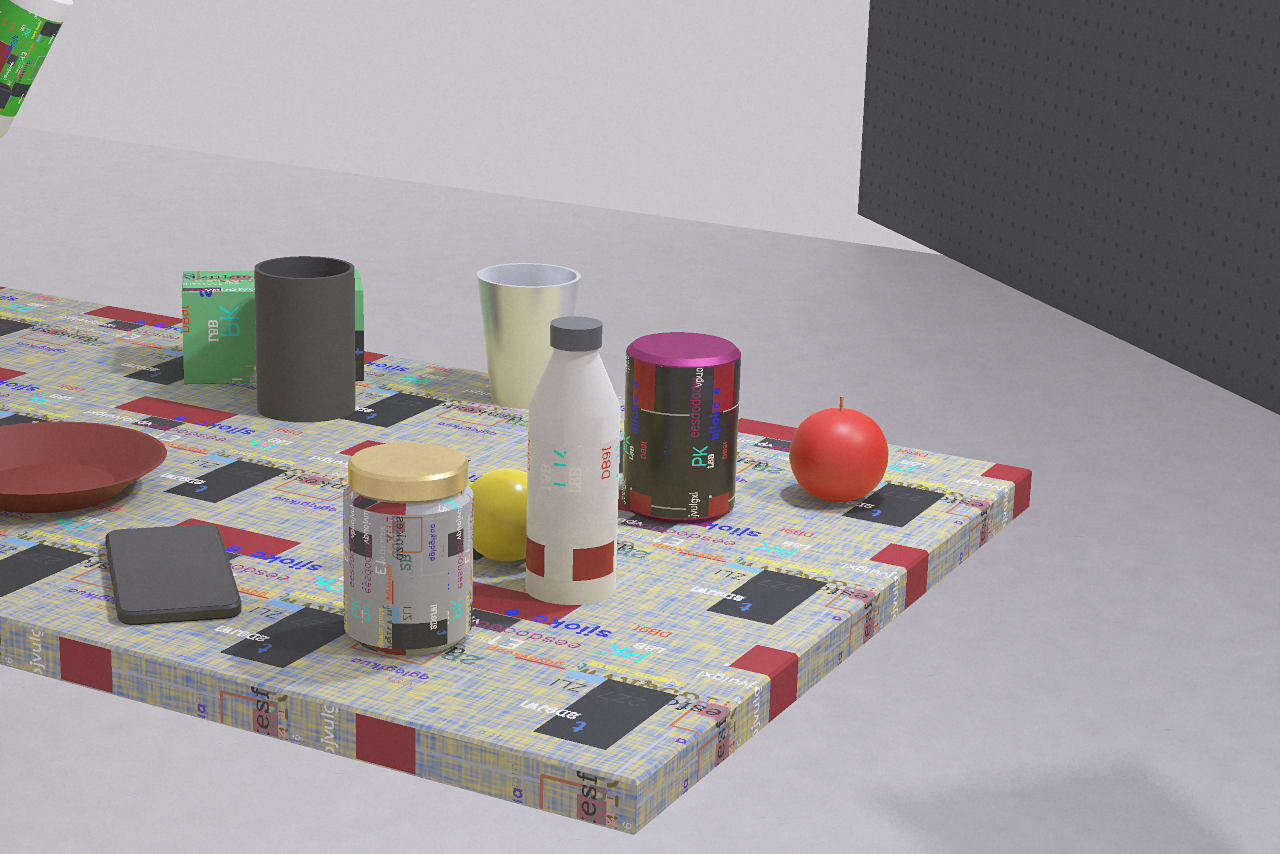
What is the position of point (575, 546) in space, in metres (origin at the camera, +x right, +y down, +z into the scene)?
(-0.037, 0.069, 1.376)

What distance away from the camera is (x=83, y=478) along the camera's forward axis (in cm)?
156.8

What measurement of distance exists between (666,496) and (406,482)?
0.936ft

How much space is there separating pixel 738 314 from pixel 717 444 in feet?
12.984

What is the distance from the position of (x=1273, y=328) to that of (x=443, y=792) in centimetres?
242.5

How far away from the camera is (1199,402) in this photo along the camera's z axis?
487.3cm

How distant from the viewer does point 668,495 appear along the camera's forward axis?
59.85 inches

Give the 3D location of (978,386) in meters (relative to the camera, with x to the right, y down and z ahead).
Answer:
(0.704, -0.084, 4.939)

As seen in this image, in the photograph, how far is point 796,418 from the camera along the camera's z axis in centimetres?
467.9

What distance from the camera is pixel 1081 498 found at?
425.4cm

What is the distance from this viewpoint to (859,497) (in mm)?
1570

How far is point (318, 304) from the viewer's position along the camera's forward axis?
5.555ft

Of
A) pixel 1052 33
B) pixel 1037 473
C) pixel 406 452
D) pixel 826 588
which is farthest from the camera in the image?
pixel 1052 33

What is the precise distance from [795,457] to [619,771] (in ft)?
1.427

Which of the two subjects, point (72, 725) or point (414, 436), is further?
point (72, 725)

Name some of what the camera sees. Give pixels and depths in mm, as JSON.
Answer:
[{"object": "cup", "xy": [522, 324], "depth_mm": 1737}, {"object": "jar", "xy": [408, 548], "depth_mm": 1282}]

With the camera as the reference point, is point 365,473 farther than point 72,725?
No

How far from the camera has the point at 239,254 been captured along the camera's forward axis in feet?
19.335
